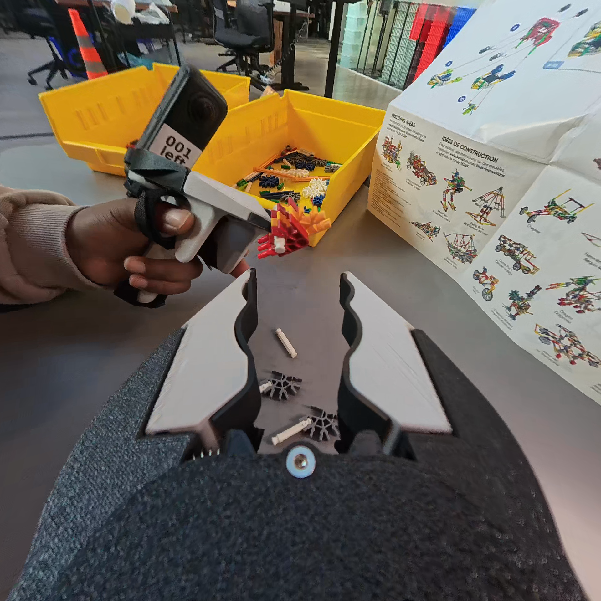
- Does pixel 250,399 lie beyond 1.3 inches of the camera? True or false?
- true
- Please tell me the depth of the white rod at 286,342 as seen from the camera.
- 9.6 inches
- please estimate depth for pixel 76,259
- 8.3 inches
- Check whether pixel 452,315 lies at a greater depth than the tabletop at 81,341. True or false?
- true
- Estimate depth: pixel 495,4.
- 10.4 inches
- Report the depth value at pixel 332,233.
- 14.7 inches
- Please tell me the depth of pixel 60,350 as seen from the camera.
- 9.1 inches
